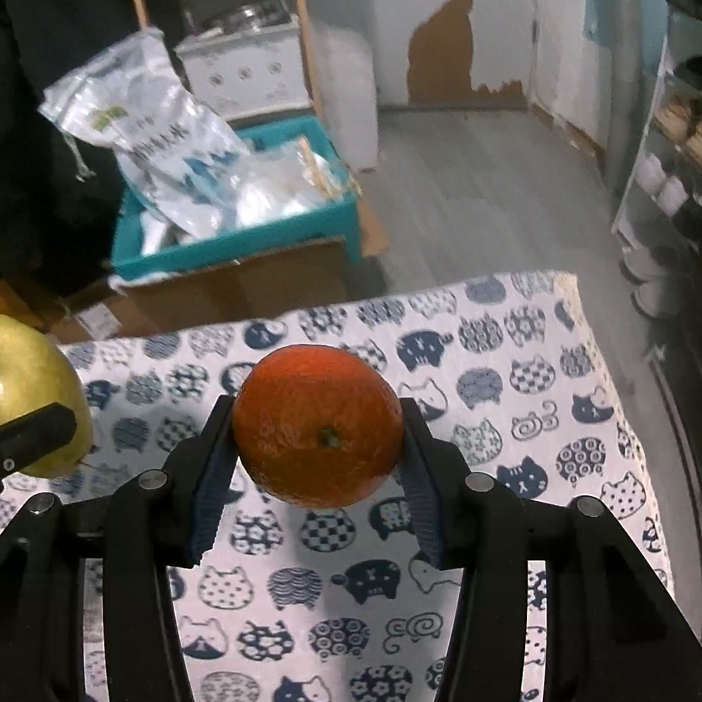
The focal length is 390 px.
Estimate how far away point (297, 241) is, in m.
0.524
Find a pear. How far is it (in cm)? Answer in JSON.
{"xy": [10, 373], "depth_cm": 12.1}
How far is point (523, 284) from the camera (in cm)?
33.1
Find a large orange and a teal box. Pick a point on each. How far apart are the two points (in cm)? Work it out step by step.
Large orange: at (316, 419), depth: about 8.8 cm
Teal box: at (337, 219), depth: about 51.2 cm
Difference across the image: about 14.9 cm
Depth difference = 51.2 - 8.8 = 42.4 cm
Total distance = sqrt(difference across the image^2 + depth difference^2) = sqrt(14.9^2 + 42.4^2) = 44.9 cm
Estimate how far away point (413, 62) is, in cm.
130.7
